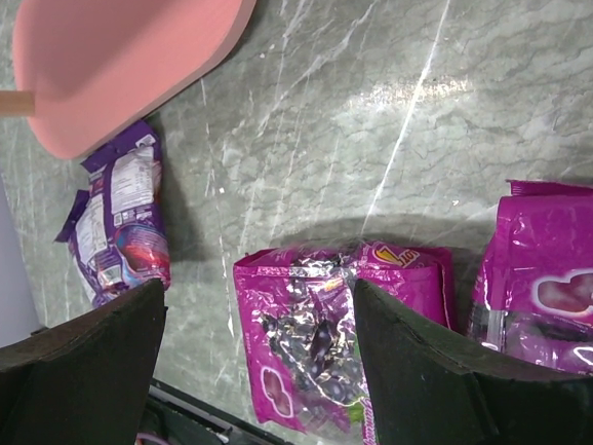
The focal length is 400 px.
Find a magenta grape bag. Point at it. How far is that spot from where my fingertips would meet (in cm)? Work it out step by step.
Where the fingertips would meet: pixel (257, 289), depth ~ 14.9 cm
Magenta grape bag: pixel (309, 387), depth ~ 26.8 cm
Ahead = object depth - fingertip depth = 26.8 - 14.9 = 11.9 cm
Right of the fingertips ~ 3.0 cm
Down from the fingertips ~ 8.0 cm
Distance = sqrt(ahead**2 + right**2 + down**2) = sqrt(11.9**2 + 3.0**2 + 8.0**2) = 14.6 cm
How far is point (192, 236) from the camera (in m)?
0.415
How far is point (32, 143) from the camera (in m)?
0.576
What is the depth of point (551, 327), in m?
0.189
